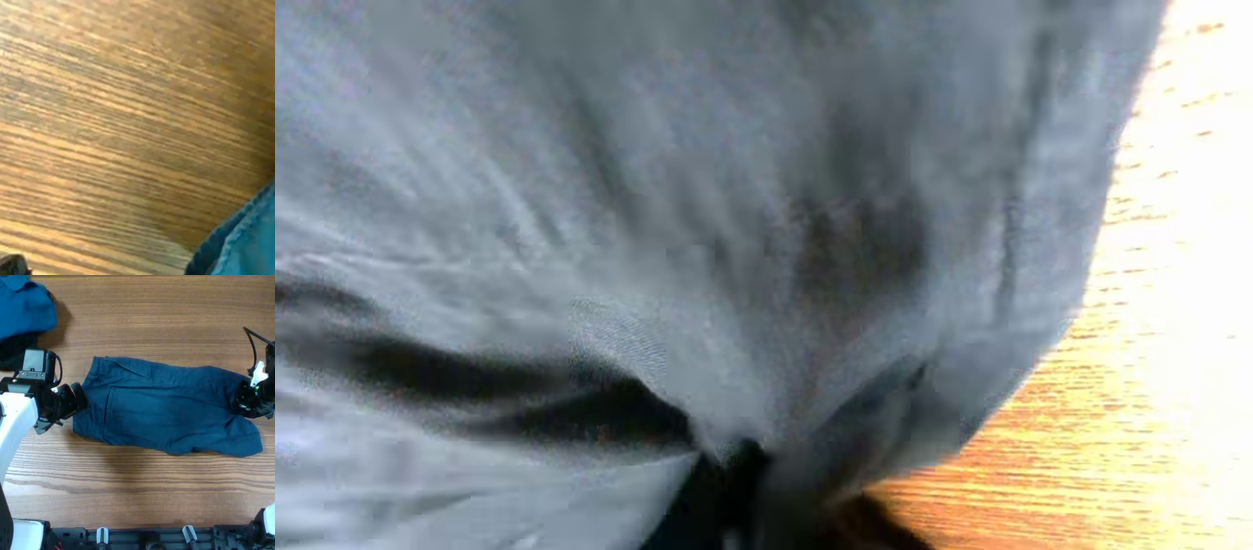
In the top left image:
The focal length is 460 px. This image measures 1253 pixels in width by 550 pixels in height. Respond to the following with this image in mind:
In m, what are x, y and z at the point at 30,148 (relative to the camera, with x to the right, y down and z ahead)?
(-0.031, 0.003, 0.155)

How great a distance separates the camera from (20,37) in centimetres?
14.3

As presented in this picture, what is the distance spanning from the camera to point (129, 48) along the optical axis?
0.143 metres

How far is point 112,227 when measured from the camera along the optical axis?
0.544 feet

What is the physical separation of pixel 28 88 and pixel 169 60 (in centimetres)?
4.2

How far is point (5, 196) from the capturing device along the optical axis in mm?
162

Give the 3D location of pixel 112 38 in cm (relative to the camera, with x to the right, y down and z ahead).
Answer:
(-0.7, -2.9, 14.2)

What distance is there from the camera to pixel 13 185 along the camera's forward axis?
0.525 ft

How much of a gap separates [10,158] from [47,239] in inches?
1.21

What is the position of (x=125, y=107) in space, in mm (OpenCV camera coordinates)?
(-3, -10, 150)

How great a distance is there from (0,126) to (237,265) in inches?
3.63

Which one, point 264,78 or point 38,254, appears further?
point 38,254

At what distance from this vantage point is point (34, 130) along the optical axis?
15.3cm

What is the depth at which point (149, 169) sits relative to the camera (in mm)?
158

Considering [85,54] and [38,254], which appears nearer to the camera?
[85,54]

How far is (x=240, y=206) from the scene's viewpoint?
6.41 inches

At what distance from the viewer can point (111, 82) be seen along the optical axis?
14.7cm

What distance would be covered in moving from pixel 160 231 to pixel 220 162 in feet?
0.107

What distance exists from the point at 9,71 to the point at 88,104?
0.024 metres
